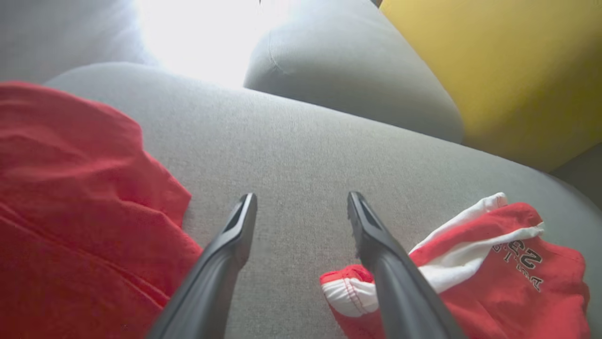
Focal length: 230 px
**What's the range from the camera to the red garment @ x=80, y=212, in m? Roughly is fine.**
0.10 metres.

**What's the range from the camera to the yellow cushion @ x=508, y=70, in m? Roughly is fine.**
0.56 metres.

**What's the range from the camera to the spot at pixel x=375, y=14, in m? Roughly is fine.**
1.03 metres.

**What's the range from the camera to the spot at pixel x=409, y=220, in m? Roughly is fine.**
0.24 metres.

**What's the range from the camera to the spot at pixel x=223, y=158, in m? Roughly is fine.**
0.22 metres.

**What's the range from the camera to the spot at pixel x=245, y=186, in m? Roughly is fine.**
0.20 metres.

